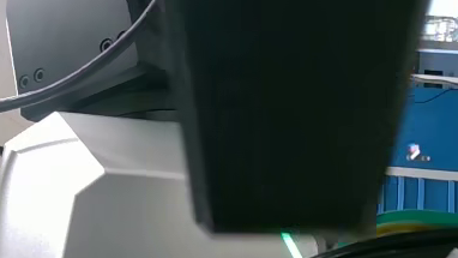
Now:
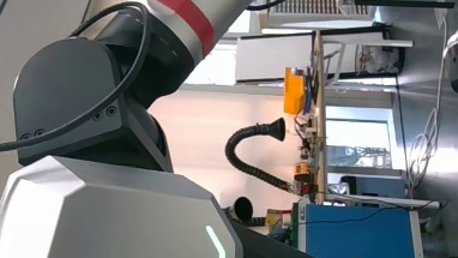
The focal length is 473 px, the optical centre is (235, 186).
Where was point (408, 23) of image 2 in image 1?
out of view
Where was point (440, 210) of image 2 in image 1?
out of view
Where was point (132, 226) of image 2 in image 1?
[172, 232]
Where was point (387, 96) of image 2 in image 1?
out of view
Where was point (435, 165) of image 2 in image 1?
out of view
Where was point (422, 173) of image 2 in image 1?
out of view
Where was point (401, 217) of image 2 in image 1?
out of view
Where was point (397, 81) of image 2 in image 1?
out of view
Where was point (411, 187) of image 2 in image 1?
out of view
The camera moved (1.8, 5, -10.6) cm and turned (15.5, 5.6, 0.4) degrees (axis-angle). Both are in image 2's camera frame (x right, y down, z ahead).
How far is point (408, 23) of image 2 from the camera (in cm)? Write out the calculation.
Same point in image 1: out of view, so can't triangulate
Estimated depth ≈ 335.7 cm
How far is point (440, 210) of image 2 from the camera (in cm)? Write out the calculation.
Same point in image 1: out of view, so can't triangulate
Estimated depth ≈ 269.0 cm
